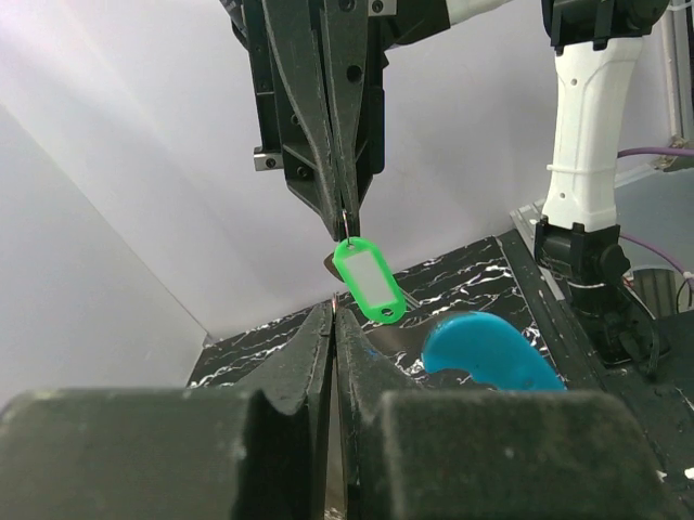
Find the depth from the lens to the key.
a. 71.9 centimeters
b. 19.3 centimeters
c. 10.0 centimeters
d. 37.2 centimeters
b
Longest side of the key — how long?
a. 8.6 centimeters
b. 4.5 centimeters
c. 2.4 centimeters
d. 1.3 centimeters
b
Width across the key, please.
2.2 centimeters
